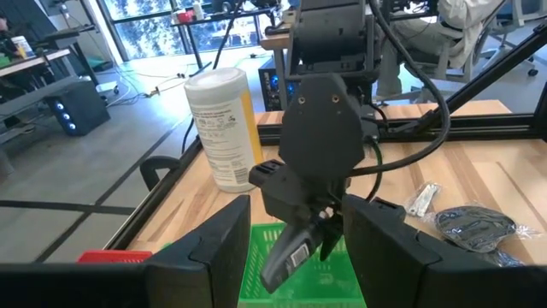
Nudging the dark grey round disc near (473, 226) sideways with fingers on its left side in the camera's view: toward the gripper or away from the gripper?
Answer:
away from the gripper
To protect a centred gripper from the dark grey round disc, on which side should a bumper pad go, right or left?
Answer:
right
